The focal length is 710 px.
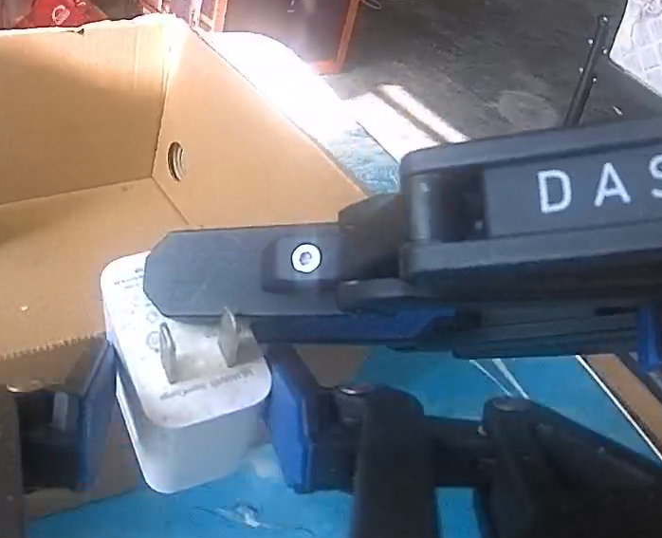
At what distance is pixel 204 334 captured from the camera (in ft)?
0.42

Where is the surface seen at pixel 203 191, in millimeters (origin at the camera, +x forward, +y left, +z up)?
(407, 74, 45)

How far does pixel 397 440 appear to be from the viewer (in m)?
0.09

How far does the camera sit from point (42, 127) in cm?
38.6

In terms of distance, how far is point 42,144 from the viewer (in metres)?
0.39

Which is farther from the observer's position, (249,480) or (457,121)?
(457,121)

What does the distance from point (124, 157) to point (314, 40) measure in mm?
1336

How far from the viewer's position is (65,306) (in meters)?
0.35

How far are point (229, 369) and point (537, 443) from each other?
0.06m

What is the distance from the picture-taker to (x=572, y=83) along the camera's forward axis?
2142 millimetres

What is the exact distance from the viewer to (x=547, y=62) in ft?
7.38

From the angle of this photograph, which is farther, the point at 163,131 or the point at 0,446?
the point at 163,131

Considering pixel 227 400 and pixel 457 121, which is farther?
pixel 457 121

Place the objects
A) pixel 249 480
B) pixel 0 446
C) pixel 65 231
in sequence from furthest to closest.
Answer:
pixel 65 231
pixel 249 480
pixel 0 446

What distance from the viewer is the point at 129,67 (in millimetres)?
396

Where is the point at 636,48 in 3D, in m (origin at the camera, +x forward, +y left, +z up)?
(1.499, -0.740, 0.483)

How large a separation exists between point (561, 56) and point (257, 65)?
198.3 cm

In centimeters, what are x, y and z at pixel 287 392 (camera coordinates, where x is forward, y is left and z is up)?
(12.1, 0.7, -2.1)

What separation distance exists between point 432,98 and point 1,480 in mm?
1827

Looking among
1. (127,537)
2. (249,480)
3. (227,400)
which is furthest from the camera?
(249,480)

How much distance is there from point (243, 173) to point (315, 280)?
26.0cm

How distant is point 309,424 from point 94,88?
0.34 meters

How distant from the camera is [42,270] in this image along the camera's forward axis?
36.9 centimetres
